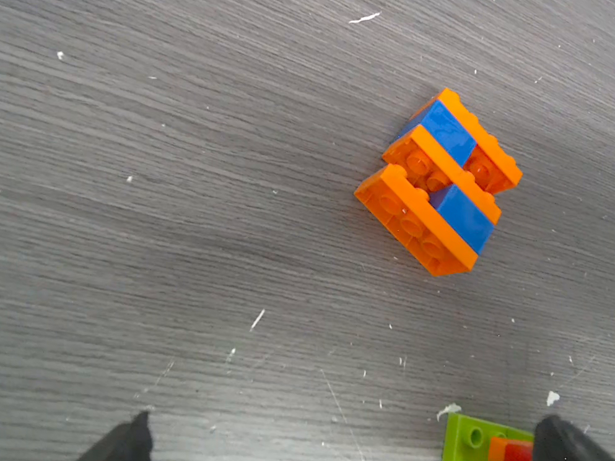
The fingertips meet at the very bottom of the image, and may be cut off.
lateral correction for the small green square brick = Right
forward fingertip travel left to the small green square brick = 3 inches
